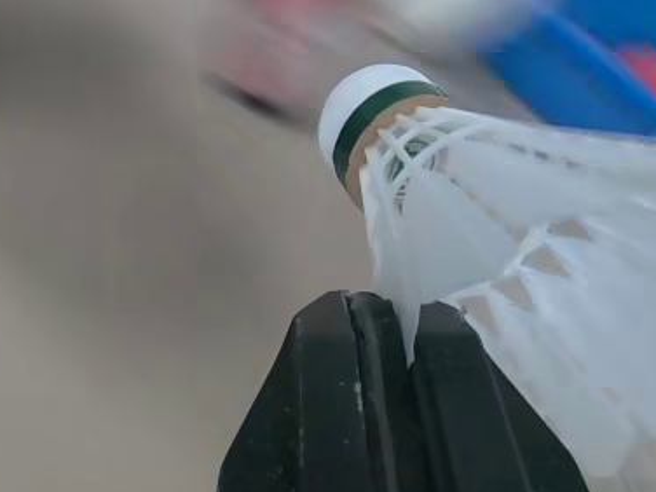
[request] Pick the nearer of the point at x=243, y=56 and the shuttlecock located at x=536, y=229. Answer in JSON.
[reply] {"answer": "shuttlecock located at x=536, y=229"}
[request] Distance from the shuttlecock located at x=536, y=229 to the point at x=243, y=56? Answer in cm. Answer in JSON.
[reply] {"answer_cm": 24.1}
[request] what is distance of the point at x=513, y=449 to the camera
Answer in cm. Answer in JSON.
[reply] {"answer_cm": 6.3}
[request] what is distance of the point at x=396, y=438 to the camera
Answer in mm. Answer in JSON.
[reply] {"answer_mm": 65}
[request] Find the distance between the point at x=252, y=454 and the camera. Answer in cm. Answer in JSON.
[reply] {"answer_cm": 6.5}
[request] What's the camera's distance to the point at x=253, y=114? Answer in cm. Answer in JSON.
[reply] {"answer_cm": 34.5}
